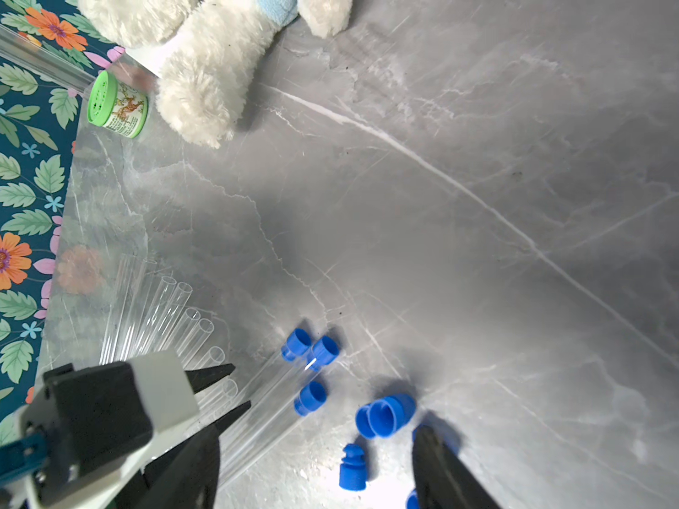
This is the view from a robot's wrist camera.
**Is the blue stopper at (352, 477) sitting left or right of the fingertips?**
right

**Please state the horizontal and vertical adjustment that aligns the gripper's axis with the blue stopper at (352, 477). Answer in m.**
Shift 0.025 metres right and 0.088 metres down.

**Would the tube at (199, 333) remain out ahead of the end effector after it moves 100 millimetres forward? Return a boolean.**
true

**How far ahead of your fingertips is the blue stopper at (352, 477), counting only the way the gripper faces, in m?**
0.043 metres ahead.

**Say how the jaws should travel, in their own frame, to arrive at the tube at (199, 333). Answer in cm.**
It's 10.5 centimetres left, 9.7 centimetres down and 17.6 centimetres forward in the gripper's frame.

